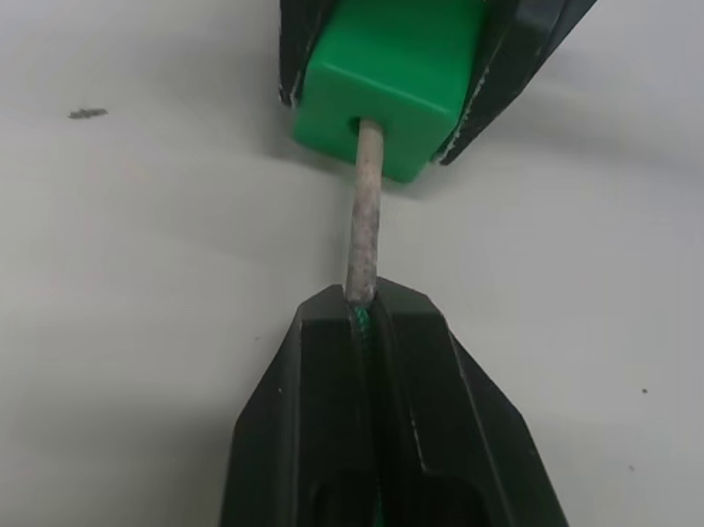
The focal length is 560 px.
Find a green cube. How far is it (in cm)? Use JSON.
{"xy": [390, 60], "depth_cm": 9.6}
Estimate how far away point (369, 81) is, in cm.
9.4
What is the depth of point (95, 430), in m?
0.09
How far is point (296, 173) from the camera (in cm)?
11.7
